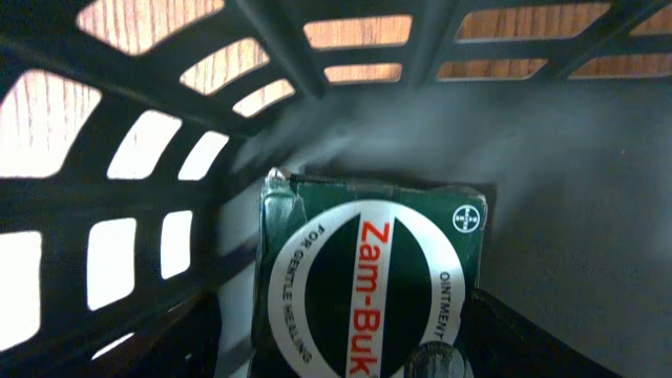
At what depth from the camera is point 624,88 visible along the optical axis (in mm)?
106

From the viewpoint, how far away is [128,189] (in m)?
0.08

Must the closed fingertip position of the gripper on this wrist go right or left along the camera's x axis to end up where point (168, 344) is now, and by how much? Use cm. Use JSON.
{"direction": "left", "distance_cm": 3.6}

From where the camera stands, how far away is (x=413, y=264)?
0.09 metres

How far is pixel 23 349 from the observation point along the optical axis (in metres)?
0.06

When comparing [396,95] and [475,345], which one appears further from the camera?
[396,95]

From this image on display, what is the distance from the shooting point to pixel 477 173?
0.11 m

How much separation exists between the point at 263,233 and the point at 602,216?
108mm

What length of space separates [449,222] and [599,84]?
0.07 metres

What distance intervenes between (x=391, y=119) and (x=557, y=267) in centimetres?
7.4

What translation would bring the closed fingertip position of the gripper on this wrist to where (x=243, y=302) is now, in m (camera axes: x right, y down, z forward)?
(-0.033, 0.006, 0.024)

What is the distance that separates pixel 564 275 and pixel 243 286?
109 millimetres

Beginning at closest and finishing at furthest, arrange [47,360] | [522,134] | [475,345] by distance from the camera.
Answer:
[47,360] < [475,345] < [522,134]

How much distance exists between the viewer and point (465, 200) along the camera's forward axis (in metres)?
0.09

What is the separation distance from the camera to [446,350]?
93mm

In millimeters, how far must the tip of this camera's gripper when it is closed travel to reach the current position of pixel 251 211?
46

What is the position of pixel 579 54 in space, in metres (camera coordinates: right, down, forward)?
(0.065, -0.036, 0.091)

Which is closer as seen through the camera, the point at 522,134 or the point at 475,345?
the point at 475,345

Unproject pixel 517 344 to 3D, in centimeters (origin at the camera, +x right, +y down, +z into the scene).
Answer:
(3.6, 3.2, 6.9)

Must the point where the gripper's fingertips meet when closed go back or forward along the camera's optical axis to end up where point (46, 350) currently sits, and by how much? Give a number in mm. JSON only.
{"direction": "back", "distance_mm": 32}

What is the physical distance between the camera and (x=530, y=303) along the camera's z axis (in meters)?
0.11

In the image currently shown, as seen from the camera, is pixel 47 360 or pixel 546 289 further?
pixel 546 289

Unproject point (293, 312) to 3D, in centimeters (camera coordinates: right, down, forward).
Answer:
(-1.3, 3.4, 9.5)

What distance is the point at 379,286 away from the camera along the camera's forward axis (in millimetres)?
93

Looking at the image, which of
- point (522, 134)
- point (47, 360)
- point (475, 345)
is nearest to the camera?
point (47, 360)

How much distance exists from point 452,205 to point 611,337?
0.08m
